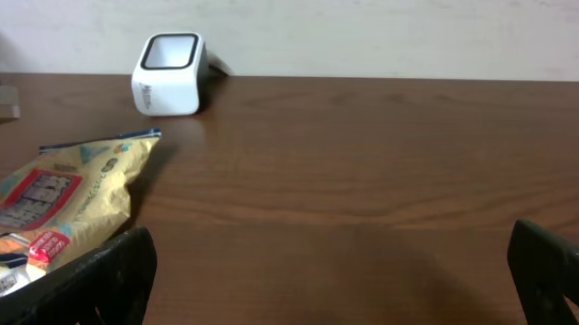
- Where's the packet relative to the claw, left or right? Format: JSON
- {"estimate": "left"}
